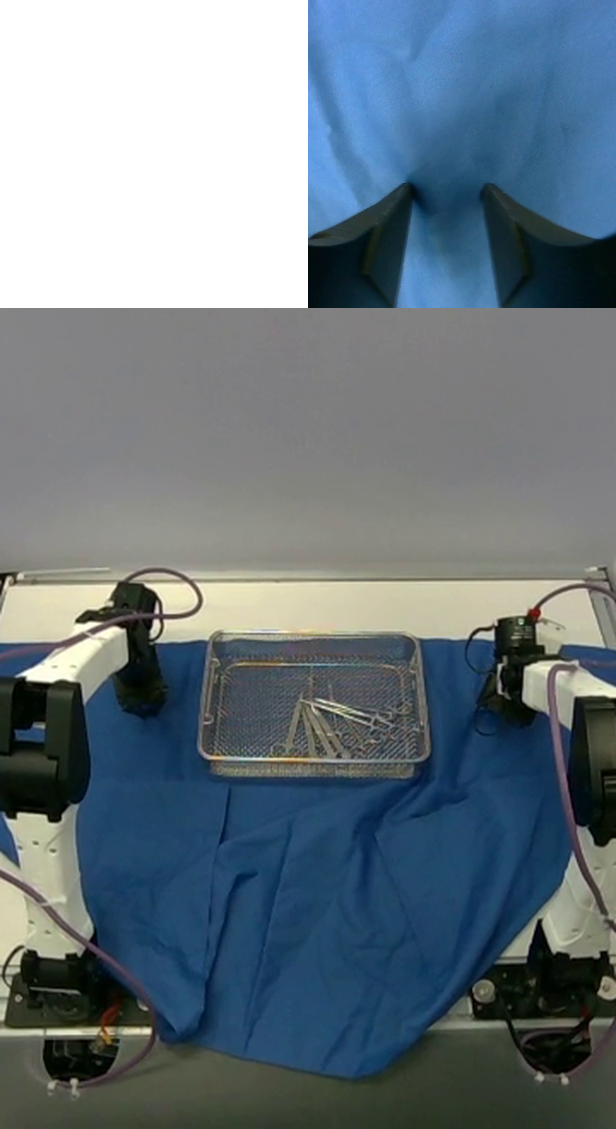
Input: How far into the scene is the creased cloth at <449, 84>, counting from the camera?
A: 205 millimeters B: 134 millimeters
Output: B: 134 millimeters
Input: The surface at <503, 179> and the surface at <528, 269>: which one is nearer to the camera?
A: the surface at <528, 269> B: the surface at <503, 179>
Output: A: the surface at <528, 269>
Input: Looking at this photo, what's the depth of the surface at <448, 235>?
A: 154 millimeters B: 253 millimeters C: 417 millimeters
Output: A: 154 millimeters
